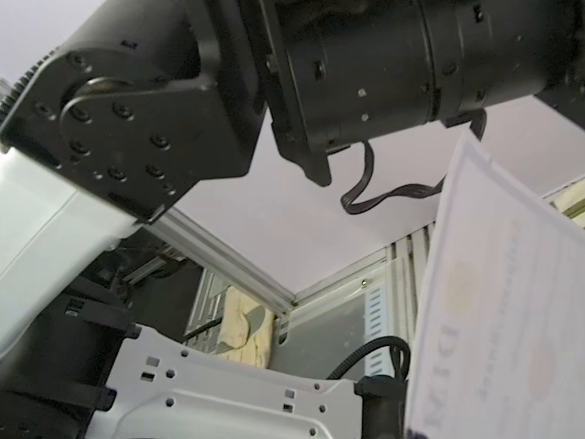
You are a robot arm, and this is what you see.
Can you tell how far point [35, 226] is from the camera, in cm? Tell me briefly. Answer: The depth of point [35, 226] is 20.0cm.
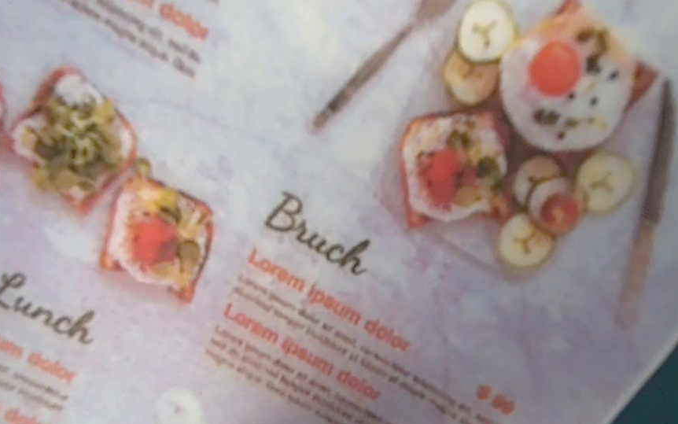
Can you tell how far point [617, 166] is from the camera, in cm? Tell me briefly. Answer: The depth of point [617, 166] is 7.6cm.
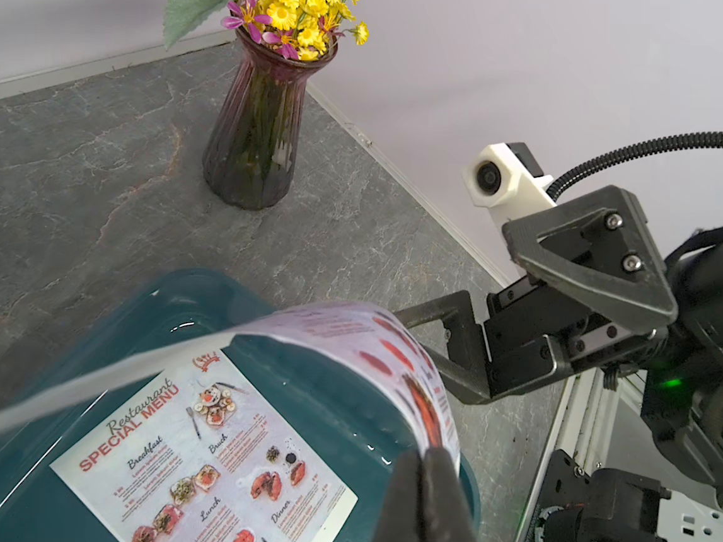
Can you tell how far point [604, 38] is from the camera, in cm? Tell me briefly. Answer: The depth of point [604, 38] is 46.8cm.
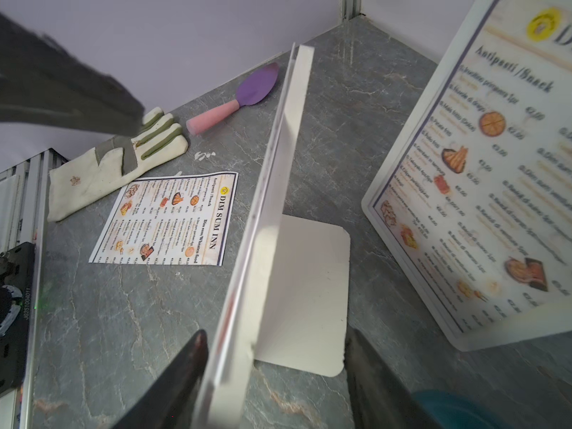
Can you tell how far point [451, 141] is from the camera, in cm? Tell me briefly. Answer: The depth of point [451, 141] is 18.8cm.
